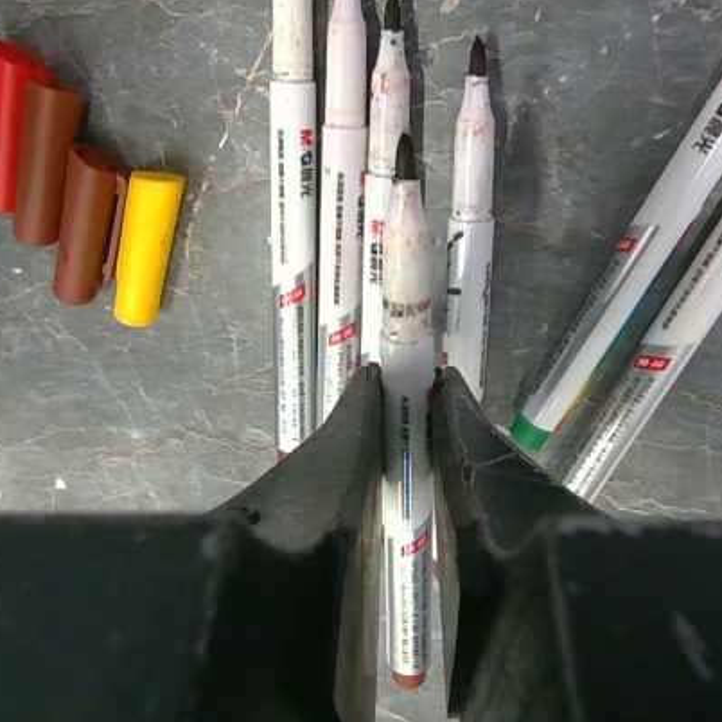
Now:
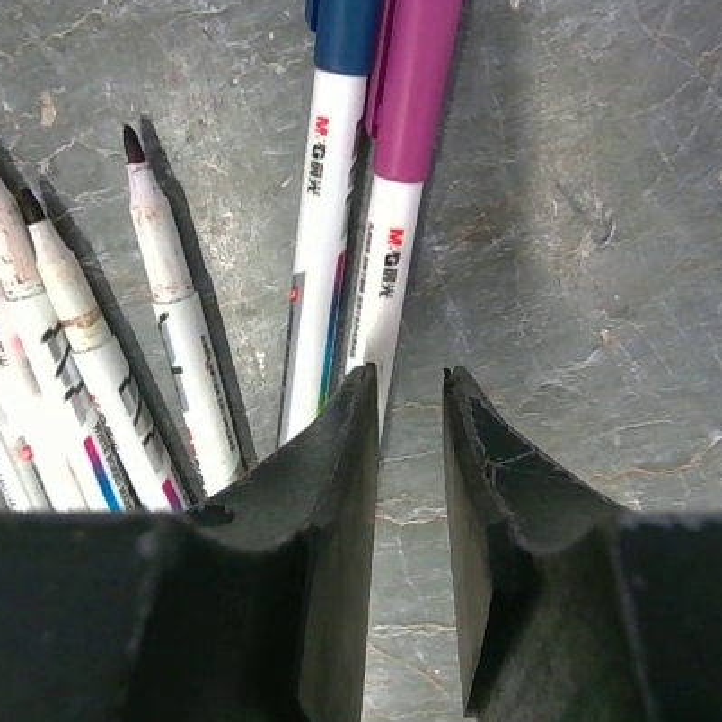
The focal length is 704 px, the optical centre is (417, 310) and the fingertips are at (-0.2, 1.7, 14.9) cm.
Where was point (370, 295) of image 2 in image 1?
[715, 271]
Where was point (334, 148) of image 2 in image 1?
out of view
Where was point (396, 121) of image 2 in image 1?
out of view
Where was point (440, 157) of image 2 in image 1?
out of view
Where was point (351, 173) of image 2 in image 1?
out of view
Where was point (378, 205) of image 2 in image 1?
out of view
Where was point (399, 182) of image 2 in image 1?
out of view
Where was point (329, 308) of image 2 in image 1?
[657, 271]
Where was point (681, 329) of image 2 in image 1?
out of view
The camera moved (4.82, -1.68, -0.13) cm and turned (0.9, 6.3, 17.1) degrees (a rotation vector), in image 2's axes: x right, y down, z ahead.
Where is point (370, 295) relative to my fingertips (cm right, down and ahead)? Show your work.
Match in image 1: (715, 271)
Lens distortion: small
Corrected for the turn = (715, 271) rotated by (-0.9, -6.3, -17.1) degrees = (606, 212)
Shift in x = 606 − 370 = 236 px
Pixels from centre = 606 − 417 = 189 px
Depth = (focal length × move right − pixels from centre × move ahead) / shift = (704 × 4.82 − 189 × (-0.13)) / 236 = (3393.28 − (-24.57)) / 236 = 3417.85 / 236 = 14.5 cm
Right of the camera = (x − centre x) × depth / focal length = (370 − 417) × 14.5 / 704 = -1.0 cm
Down from the camera = (y − centre y) × depth / focal length = (295 − 310) × 14.5 / 704 = -0.3 cm
Offset = (right, down, depth) − fingertips = (-1.0, -0.3, 14.5) − (-0.2, 1.7, 14.9) = (-0.8, -2.0, -0.4) cm
Between the fingers? maybe
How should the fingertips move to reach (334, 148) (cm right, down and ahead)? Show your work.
Match in image 1: out of view, so can't triangulate
Estimated depth ≈ 13.3 cm
Right of the camera = (x − centre x) × depth / focal length = (334 − 417) × 13.3 / 704 = -1.6 cm
Down from the camera = (y − centre y) × depth / focal length = (148 − 310) × 13.3 / 704 = -3.1 cm
Offset = (right, down, depth) − fingertips = (-1.6, -3.1, 13.3) − (-0.2, 1.7, 14.9) = (-1.4, -4.8, -1.6) cm
Between the fingers? no
